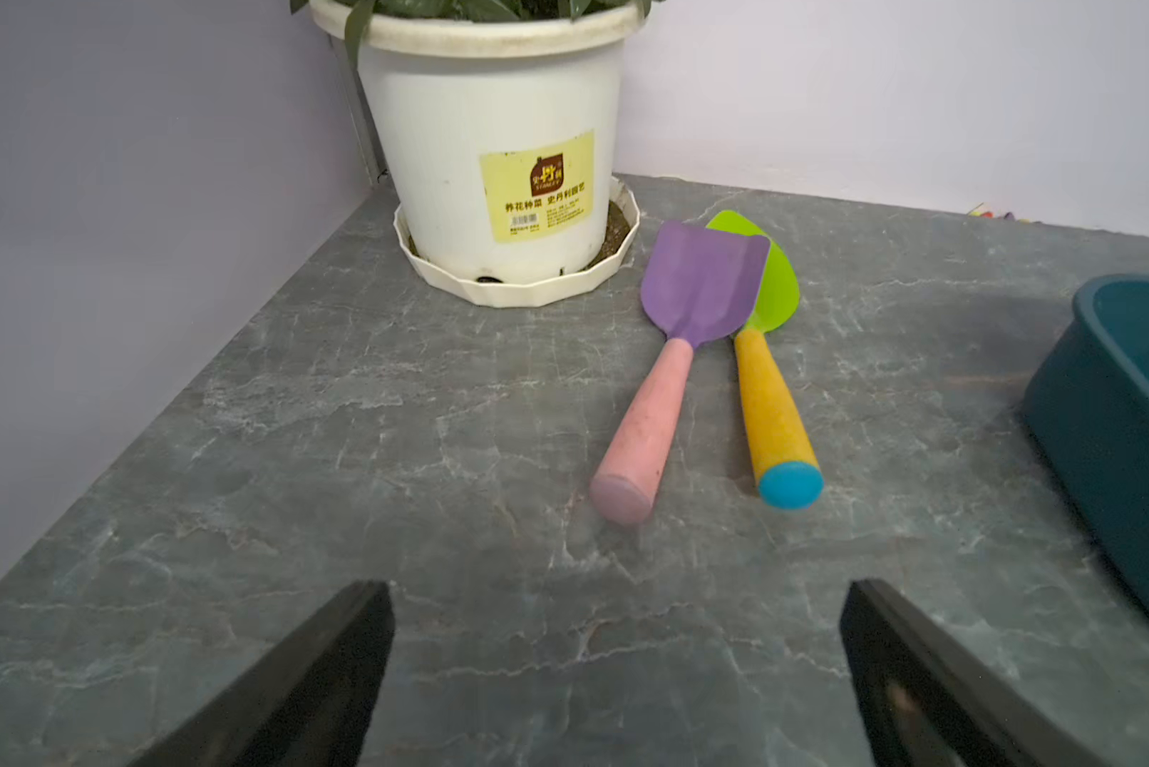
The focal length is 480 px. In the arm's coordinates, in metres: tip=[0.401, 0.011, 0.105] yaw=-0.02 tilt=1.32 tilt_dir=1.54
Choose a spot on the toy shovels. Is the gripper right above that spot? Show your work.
Toy shovels: at (703, 280)
Spot straight below the gripper: (589, 728)
Offset right in the image ≈ 0.066 m
Offset up in the image ≈ 0.209 m
Image right, in the arm's axes = (cos(yaw), sin(yaw)) = (cos(-0.02), sin(-0.02)) = (1.000, -0.020)
Image up, in the arm's axes = (-sin(yaw), cos(yaw)) = (0.020, 1.000)
Move = offset right · image right + offset up · image up = 0.066 · (1.000, -0.020) + 0.209 · (0.020, 1.000) = (0.070, 0.208) m
New position = tip + move = (0.401, 0.011) + (0.070, 0.208) = (0.471, 0.219) m
Length of the move = √(0.070² + 0.208²) = 0.219 m
Lined up (within 0.02 m)? 0.219 ≥ 0.02, so no
